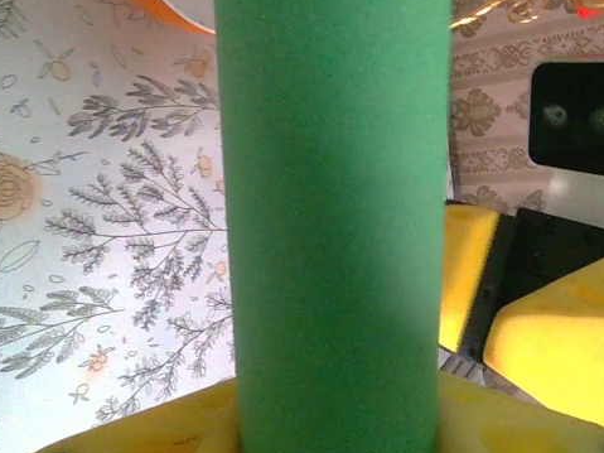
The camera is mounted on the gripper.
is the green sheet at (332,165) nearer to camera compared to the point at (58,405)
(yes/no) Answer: Yes.
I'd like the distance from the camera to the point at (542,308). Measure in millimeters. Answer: 117 mm.
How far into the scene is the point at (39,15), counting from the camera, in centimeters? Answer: 23.7 cm.
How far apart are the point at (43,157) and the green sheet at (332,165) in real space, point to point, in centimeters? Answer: 22.7 cm.
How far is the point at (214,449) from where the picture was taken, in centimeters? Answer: 6.6 cm.
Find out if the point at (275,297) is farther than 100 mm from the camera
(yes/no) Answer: No.
